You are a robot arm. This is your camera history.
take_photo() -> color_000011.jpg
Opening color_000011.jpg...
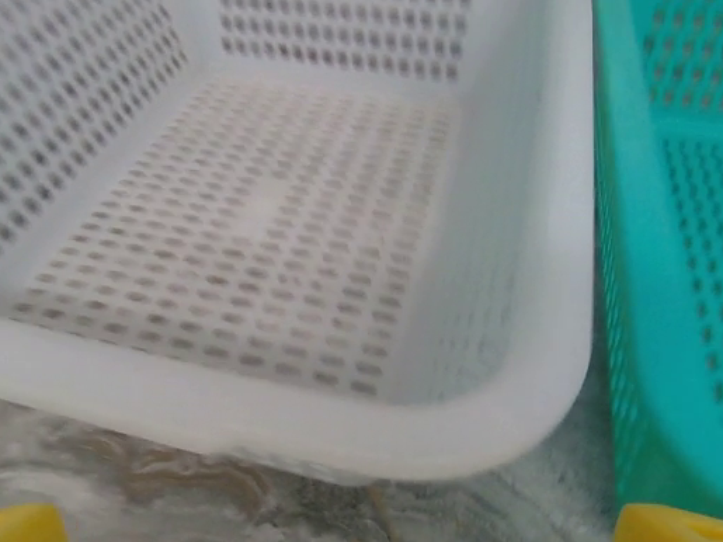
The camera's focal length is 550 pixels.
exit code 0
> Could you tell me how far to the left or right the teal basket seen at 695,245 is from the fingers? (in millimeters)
To line the gripper up with the teal basket seen at 695,245, it needs to move 178 mm to the right.
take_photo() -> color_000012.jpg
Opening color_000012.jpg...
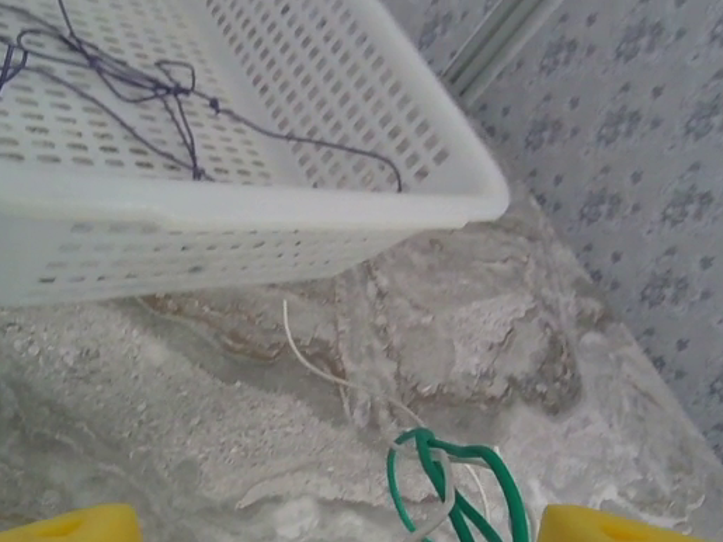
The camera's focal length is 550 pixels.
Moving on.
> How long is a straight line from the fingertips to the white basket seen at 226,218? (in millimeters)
The straight-line distance between the gripper tips and the white basket seen at 226,218 is 94 mm.
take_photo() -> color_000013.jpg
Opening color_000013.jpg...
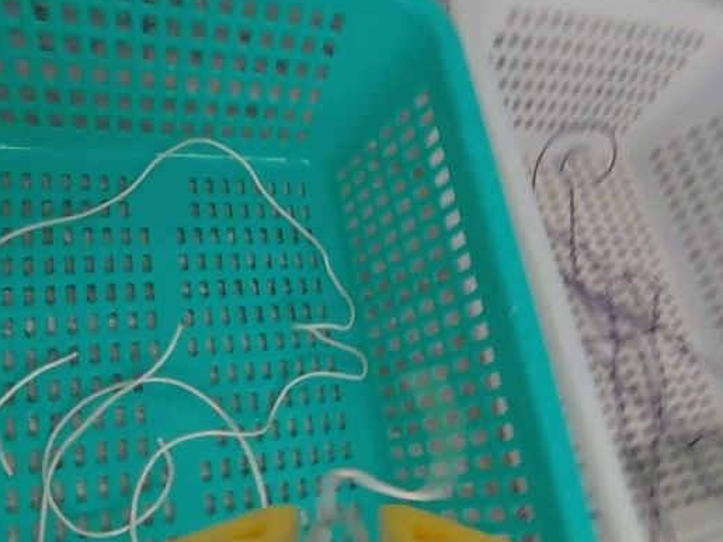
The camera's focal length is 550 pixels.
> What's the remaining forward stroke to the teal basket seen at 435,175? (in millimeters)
The approach depth from the fingertips to the teal basket seen at 435,175 is about 193 mm.
